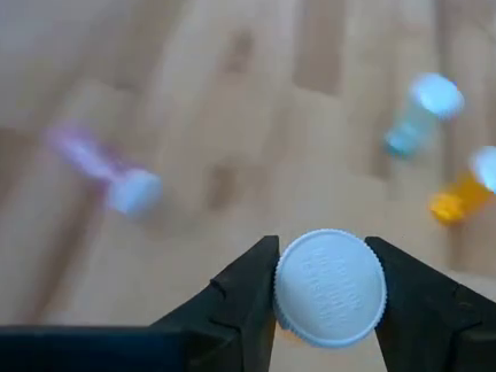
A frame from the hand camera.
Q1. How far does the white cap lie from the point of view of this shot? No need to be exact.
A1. Around 8 centimetres

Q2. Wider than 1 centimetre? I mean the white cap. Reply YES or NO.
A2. YES

